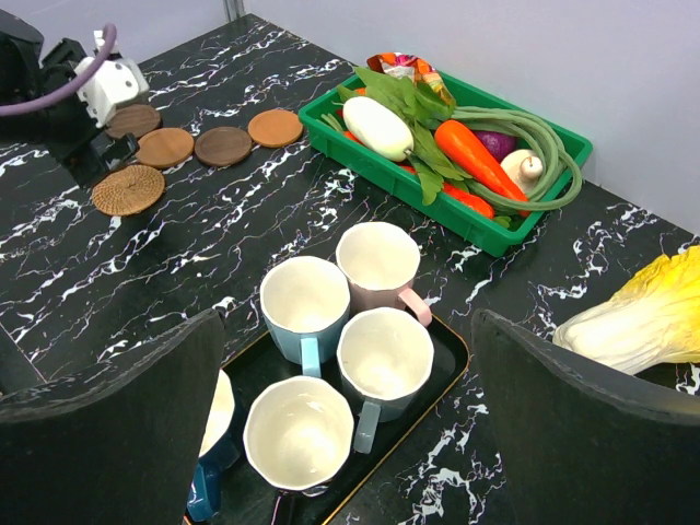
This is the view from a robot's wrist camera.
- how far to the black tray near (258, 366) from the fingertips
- 34.5 cm
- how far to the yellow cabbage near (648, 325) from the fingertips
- 41.4 cm
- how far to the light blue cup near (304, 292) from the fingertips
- 27.5 cm
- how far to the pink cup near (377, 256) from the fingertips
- 29.9 cm
